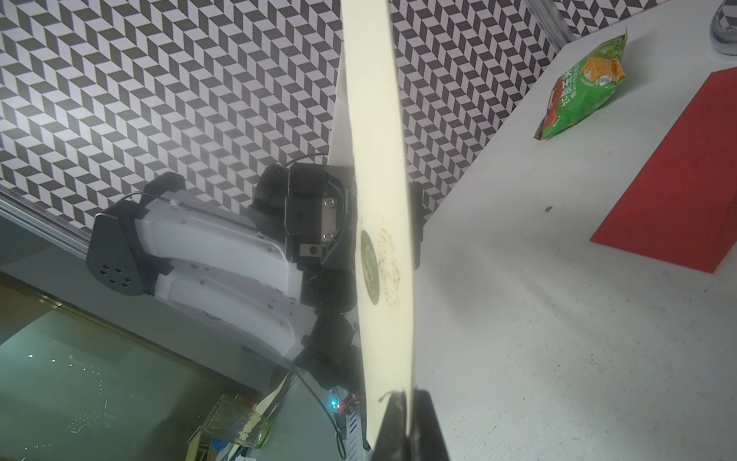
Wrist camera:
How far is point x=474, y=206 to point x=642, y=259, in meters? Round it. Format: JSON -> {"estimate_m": 0.30}
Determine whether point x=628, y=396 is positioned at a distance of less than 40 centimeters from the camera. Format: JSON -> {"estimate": true}
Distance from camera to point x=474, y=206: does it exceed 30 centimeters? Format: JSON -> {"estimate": true}
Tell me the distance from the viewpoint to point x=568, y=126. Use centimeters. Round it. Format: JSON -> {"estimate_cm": 42}
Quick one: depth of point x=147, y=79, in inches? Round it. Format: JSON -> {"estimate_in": 23}
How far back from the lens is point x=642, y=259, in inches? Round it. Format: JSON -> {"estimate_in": 9}
